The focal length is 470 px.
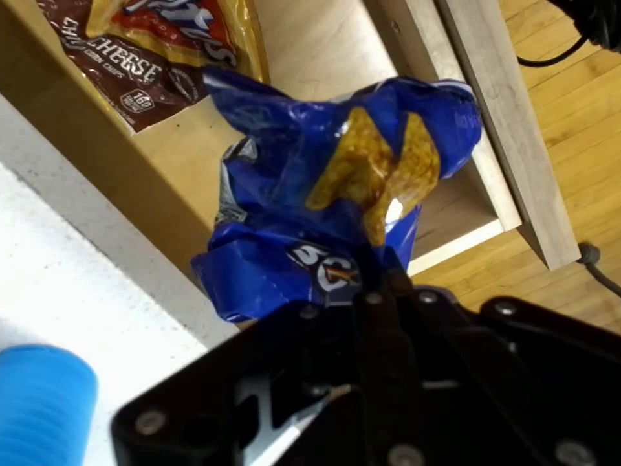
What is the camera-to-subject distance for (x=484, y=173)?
0.277 meters

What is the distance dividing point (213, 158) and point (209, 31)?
97 mm

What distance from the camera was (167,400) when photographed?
9.1 centimetres

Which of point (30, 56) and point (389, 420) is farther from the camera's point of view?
point (30, 56)

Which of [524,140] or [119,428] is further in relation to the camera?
[524,140]

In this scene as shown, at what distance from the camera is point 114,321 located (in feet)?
0.759

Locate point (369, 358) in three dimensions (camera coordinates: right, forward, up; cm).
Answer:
(1.2, 9.7, -2.6)

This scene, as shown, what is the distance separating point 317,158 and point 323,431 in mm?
84

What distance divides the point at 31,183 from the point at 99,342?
0.091 m

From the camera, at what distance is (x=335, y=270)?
0.158 meters

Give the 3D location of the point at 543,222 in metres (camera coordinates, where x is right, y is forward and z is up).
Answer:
(0.133, 0.278, 0.006)

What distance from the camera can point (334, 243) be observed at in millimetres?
158

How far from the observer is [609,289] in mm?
1398

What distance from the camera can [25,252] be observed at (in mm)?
205

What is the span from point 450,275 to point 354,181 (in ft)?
4.036

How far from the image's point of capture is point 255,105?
0.145m

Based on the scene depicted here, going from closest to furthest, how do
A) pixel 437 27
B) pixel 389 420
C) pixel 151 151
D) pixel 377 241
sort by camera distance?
pixel 389 420 → pixel 377 241 → pixel 437 27 → pixel 151 151

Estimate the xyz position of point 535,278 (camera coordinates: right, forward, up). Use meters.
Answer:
(0.619, 1.345, -0.126)

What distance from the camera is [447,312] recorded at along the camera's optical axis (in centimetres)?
12.4

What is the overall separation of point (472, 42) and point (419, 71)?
0.075 meters

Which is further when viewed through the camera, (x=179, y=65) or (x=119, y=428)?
(x=179, y=65)

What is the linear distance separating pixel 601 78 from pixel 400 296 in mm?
1150

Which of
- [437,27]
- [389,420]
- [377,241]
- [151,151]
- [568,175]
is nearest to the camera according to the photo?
[389,420]
